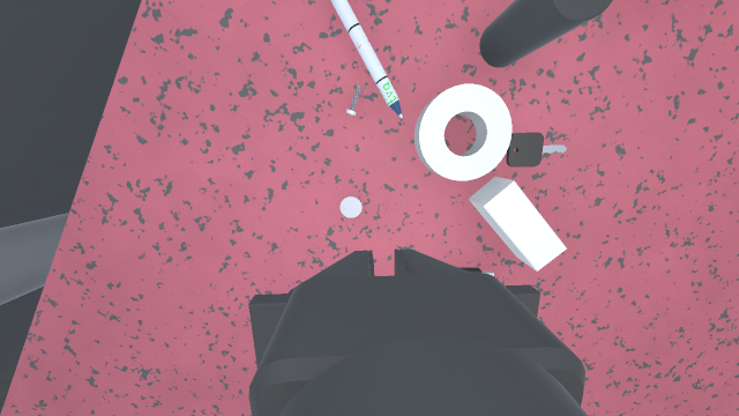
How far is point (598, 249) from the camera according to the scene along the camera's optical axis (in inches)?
9.45

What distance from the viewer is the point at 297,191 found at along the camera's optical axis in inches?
8.70

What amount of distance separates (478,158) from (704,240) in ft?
0.775

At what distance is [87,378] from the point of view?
0.256m

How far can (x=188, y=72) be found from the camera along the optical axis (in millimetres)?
199

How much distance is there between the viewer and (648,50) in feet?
0.669

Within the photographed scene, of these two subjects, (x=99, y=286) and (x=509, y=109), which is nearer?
(x=509, y=109)

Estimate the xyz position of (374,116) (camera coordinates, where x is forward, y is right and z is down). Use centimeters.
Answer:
(20.9, 0.4, -7.2)

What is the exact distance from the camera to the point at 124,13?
0.439 meters

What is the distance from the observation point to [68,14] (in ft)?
1.226

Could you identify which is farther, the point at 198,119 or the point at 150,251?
the point at 150,251

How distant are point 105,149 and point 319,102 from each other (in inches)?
6.82

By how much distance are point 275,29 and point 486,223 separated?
0.227 meters

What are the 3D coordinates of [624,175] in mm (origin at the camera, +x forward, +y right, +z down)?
(225, 216, -28)

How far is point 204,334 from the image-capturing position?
24.9 centimetres

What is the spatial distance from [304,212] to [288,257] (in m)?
0.044
